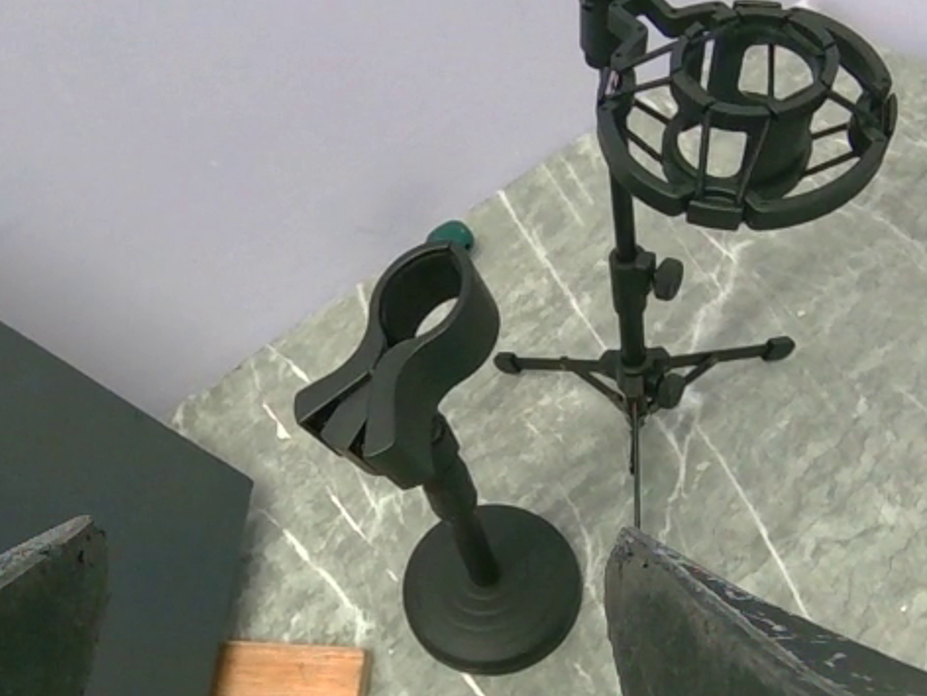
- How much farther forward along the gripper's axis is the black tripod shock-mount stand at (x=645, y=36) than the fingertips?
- 23 centimeters
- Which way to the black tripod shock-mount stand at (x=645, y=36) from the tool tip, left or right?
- Right
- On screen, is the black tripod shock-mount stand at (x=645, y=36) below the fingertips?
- No
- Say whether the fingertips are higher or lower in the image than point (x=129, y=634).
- Higher
